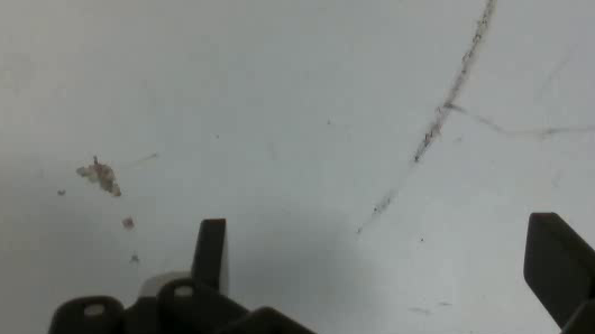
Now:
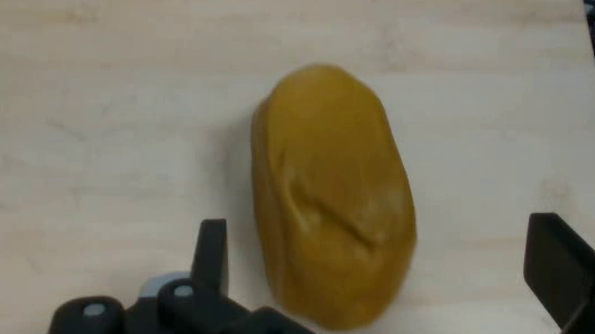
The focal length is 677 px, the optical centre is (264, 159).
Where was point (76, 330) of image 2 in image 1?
on the gripper
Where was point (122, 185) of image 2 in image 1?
out of view
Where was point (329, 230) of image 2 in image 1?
out of view
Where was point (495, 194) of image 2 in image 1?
out of view
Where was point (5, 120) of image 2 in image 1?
out of view
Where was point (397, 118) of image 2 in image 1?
out of view
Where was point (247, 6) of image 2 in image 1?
out of view
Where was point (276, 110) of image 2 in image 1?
out of view
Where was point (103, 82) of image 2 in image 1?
out of view
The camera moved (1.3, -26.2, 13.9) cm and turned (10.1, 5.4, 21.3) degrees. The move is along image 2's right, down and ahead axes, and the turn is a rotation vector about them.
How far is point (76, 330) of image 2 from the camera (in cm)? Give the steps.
Match in image 1: it moves with the camera, so can't triangulate
Estimated depth ~ 12.3 cm
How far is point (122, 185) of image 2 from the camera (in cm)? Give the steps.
Match in image 1: out of view, so can't triangulate
Estimated depth ~ 25.2 cm
